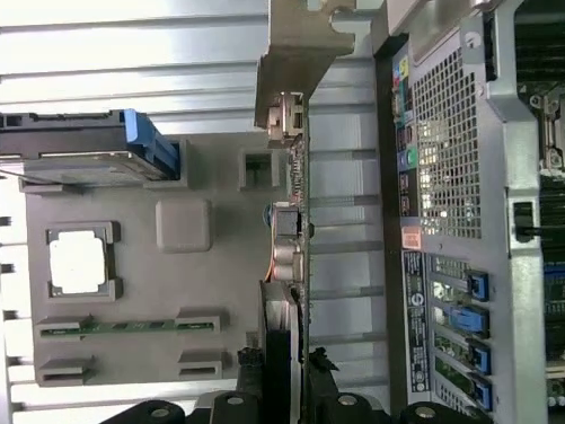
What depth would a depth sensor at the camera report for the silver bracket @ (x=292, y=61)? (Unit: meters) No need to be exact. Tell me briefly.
About 0.13 metres.
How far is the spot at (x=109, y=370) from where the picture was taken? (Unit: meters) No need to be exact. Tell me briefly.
Estimated at 0.36 metres.
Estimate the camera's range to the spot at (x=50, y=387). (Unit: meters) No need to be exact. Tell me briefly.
The depth is 0.37 metres.
